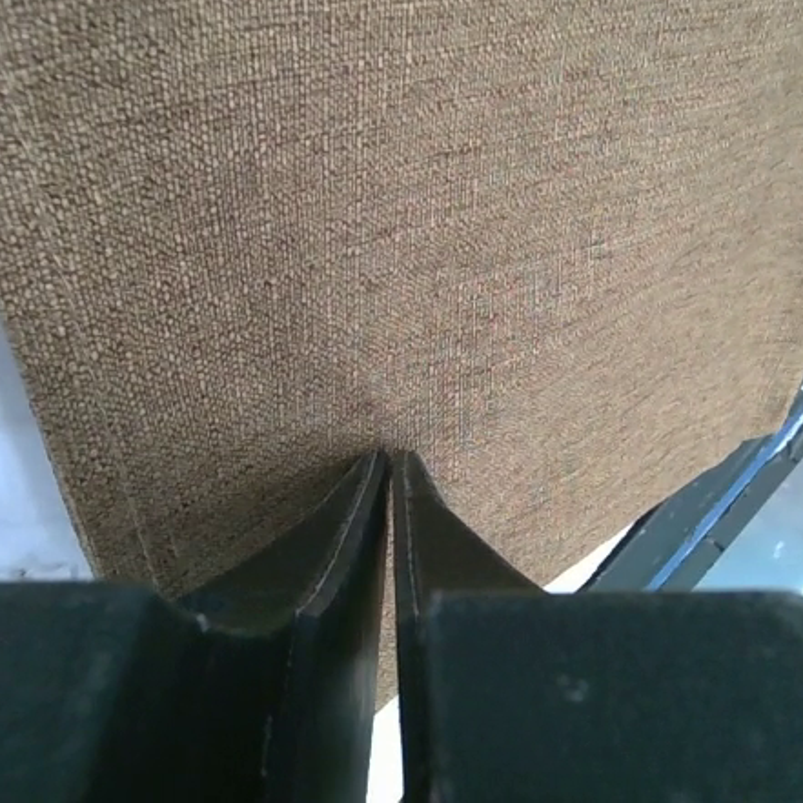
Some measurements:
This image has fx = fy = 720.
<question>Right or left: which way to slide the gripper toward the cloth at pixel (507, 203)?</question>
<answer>right</answer>
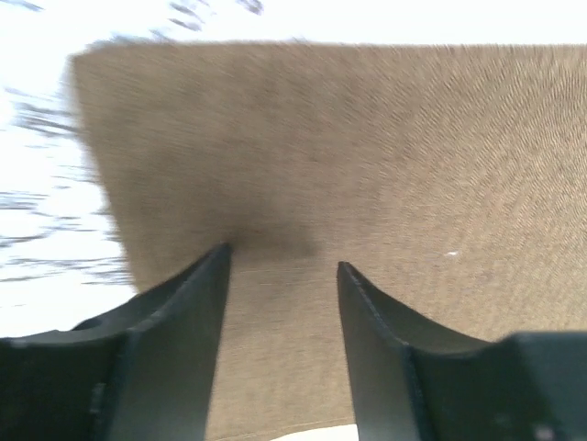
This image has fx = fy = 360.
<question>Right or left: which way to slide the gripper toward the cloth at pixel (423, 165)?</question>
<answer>right</answer>
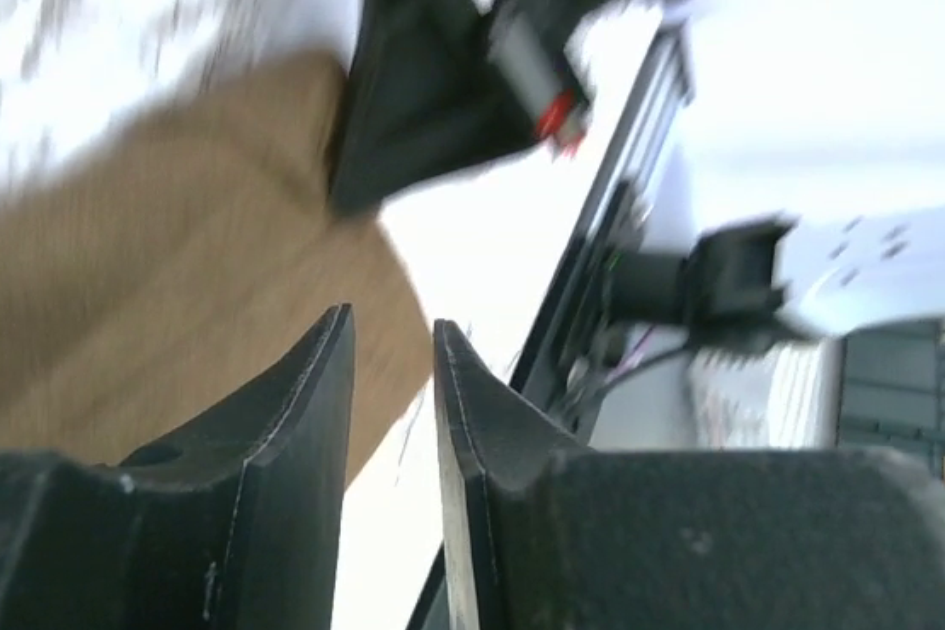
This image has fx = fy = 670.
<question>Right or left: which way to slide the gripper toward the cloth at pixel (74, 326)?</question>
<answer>left</answer>
